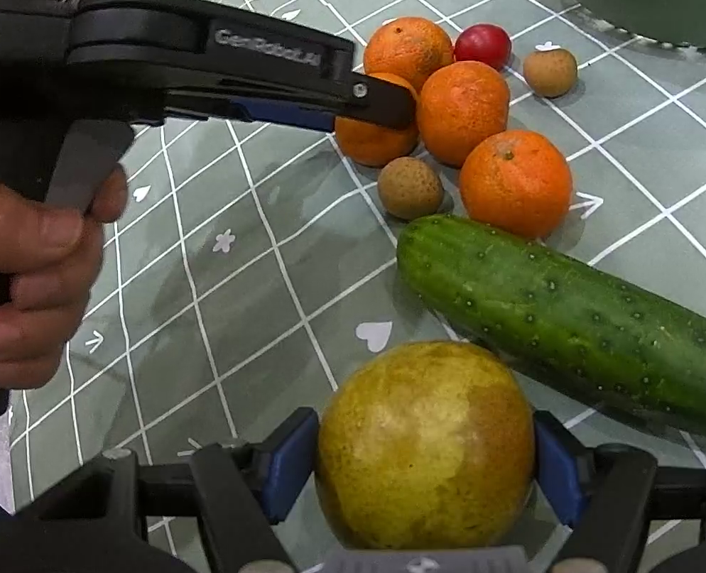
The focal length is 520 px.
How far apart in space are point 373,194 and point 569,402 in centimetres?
13.0

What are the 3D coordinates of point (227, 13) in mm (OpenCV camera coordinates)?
(-34, -70, 122)

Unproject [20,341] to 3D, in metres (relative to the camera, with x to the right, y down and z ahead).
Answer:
(-0.106, 0.016, 0.145)

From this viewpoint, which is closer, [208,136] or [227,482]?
[227,482]

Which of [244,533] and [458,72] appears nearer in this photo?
[244,533]

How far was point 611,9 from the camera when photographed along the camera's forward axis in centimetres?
21.3

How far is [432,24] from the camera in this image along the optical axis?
0.246 meters

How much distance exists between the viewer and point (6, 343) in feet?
0.464

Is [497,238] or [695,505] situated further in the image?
[497,238]

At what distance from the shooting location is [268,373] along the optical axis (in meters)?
0.222

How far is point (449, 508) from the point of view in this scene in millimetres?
109

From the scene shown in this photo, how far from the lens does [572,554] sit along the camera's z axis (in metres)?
0.059

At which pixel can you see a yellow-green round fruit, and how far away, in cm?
(426, 445), 11.2 cm

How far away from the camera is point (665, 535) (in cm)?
12.8

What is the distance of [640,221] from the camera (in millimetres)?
185

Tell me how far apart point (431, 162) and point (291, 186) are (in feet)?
0.245

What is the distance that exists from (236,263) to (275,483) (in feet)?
0.557

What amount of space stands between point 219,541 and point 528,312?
4.60 inches

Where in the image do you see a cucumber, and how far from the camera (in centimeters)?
(589, 328), 14.2 centimeters
